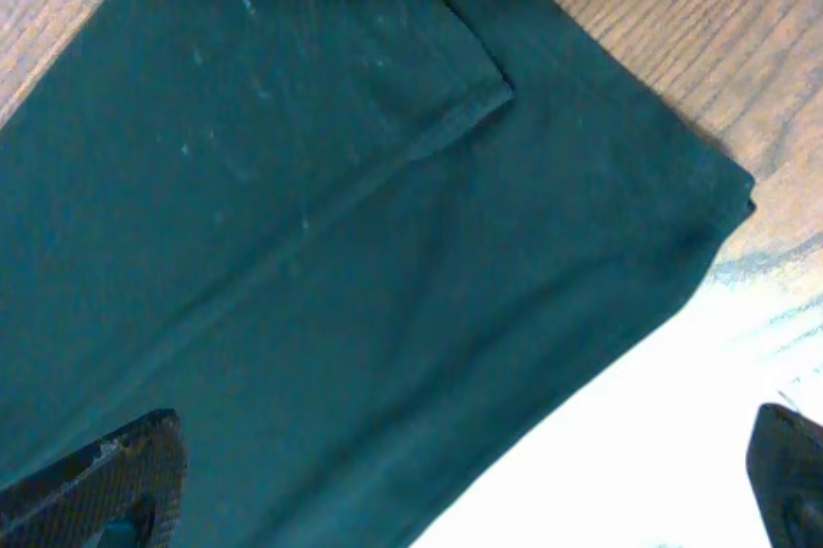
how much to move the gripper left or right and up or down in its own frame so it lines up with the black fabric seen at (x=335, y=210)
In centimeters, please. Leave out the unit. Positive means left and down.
6, 3
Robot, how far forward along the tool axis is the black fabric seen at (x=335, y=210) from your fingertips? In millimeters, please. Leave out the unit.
181
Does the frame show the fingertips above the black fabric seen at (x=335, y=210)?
no
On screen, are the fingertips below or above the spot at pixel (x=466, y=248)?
below
